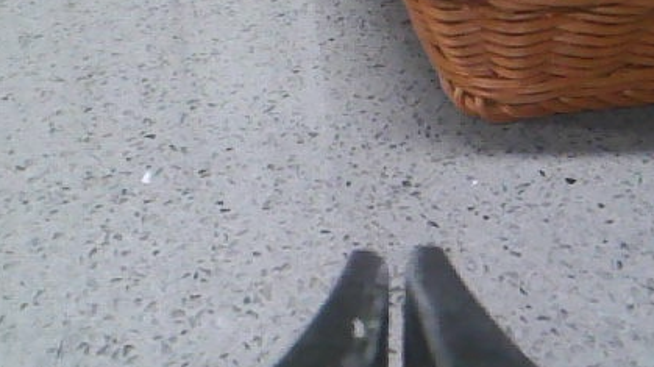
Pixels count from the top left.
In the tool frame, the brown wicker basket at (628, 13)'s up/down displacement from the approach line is 3 cm up.
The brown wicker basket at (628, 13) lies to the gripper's right.
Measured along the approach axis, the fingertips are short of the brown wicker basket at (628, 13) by 9 cm.
